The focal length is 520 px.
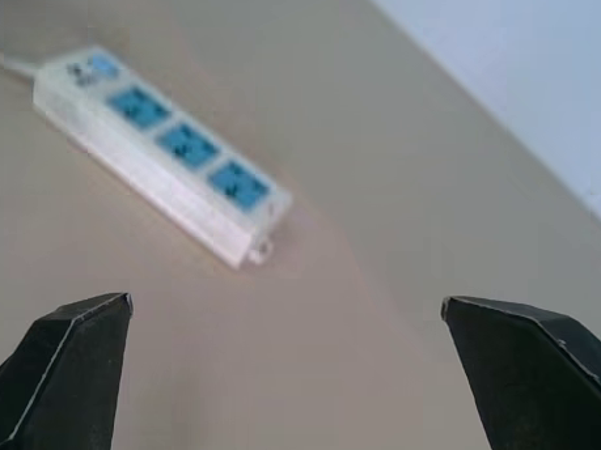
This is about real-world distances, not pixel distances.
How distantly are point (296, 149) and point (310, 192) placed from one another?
0.138 ft

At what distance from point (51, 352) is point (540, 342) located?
68mm

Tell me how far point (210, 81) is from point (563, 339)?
0.357 m

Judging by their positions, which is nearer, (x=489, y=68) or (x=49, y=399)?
(x=49, y=399)

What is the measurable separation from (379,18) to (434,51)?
8.1 cm

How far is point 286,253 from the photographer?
32.6 centimetres

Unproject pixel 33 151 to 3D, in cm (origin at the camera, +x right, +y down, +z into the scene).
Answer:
(-15.2, -4.3, 28.3)

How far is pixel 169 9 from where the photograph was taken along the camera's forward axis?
42.8cm

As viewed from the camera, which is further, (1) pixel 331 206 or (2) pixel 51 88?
(1) pixel 331 206

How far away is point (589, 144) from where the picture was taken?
1.743ft

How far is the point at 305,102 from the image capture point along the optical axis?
43.9 cm

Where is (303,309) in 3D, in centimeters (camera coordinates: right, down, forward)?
(0.1, 5.0, 30.6)

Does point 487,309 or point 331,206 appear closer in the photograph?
point 487,309

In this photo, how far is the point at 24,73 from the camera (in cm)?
30.7

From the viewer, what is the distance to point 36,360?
0.064 meters

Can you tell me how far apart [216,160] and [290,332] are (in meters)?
0.110

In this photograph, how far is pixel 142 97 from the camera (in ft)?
1.017

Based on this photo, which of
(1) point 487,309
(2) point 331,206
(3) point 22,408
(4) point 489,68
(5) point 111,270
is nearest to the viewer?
(3) point 22,408

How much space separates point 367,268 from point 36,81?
0.235 m

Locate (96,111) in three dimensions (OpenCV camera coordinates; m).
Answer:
(-0.115, -0.064, 0.284)

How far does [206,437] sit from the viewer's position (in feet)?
0.745

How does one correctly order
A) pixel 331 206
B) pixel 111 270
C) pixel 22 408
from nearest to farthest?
pixel 22 408, pixel 111 270, pixel 331 206

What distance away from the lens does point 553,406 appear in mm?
73
